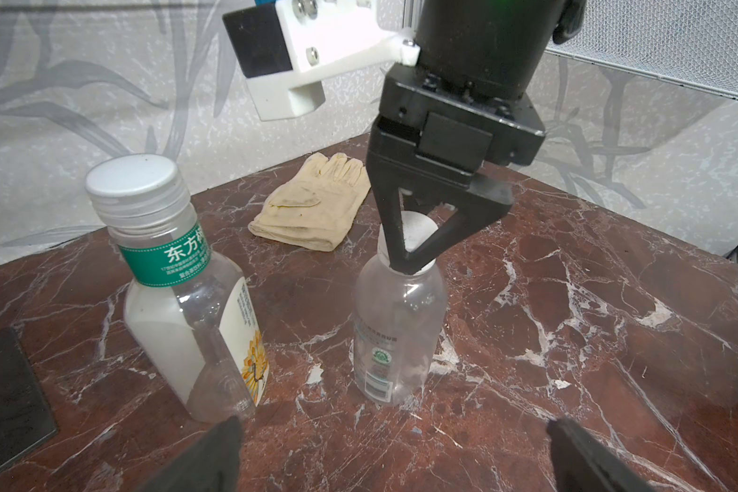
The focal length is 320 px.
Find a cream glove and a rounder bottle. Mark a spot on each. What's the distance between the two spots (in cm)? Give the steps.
Cream glove: pixel (315, 200), depth ≈ 50.9 cm
Rounder bottle: pixel (400, 318), depth ≈ 22.1 cm
Offset in the image plane ≈ 17.9 cm
Depth offset = 50.9 − 22.1 = 28.8 cm
Total distance = √(offset in the image plane² + depth offset²) = √(17.9² + 28.8²) = 33.9 cm
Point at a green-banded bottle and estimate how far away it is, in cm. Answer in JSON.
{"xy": [188, 308], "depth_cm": 19.0}
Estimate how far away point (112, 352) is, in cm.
30.7
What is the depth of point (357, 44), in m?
0.15
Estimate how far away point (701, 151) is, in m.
0.53
